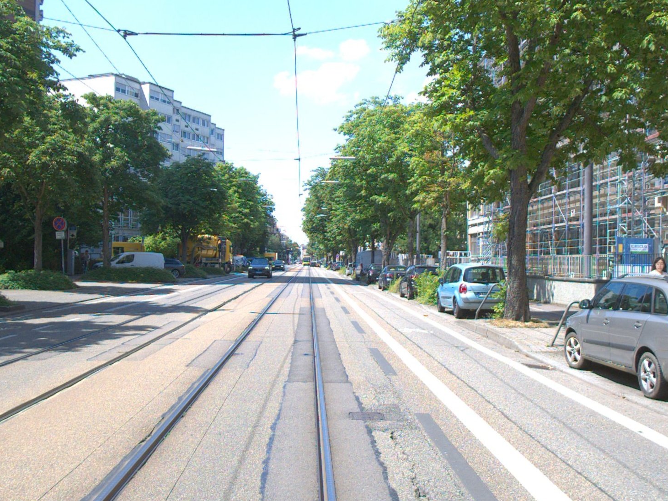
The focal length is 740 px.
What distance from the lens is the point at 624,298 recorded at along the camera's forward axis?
10504mm

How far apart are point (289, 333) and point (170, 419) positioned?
28.5 feet

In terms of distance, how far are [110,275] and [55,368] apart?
35.3m

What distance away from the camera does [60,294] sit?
30.3m

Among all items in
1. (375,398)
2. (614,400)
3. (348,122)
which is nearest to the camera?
(375,398)

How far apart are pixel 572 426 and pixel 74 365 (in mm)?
6880

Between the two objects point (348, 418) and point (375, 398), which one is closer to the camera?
point (348, 418)

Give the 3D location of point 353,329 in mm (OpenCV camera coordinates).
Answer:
(433, 1707, 16773)

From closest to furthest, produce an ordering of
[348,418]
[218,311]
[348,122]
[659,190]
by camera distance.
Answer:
1. [348,418]
2. [218,311]
3. [659,190]
4. [348,122]

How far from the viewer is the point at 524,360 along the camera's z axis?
41.2 feet

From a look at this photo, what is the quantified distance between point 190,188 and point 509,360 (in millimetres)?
58988

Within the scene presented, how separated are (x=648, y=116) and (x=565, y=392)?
8124mm

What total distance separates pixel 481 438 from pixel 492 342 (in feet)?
30.8

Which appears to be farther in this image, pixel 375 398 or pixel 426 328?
pixel 426 328

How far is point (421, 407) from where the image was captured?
7898 millimetres

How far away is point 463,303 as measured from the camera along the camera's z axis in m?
21.9

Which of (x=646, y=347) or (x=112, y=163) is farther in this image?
(x=112, y=163)

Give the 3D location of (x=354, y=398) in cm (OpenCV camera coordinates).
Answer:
(23, 161, 839)

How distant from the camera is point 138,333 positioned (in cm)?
1532

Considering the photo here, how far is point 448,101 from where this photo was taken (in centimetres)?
1988

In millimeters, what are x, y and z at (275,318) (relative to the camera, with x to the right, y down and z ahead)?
(-1553, 1728, 19592)

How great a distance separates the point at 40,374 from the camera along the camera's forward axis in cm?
969

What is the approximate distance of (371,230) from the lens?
5712 centimetres
